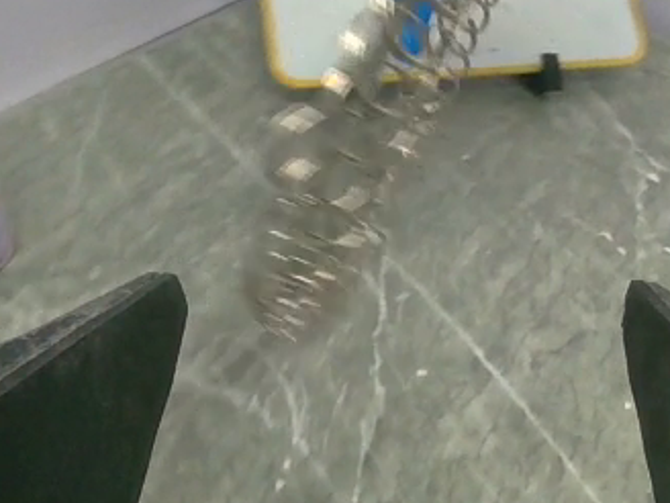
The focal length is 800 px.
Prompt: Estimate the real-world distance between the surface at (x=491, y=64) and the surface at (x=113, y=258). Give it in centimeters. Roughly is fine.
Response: Roughly 30 cm.

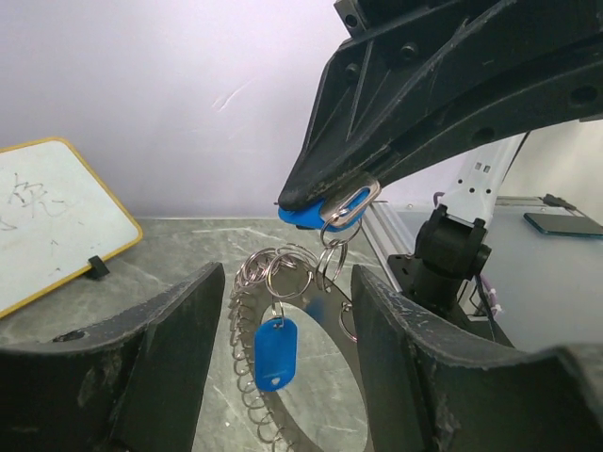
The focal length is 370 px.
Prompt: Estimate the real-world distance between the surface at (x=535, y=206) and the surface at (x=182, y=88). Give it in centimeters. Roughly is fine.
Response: Roughly 82 cm.

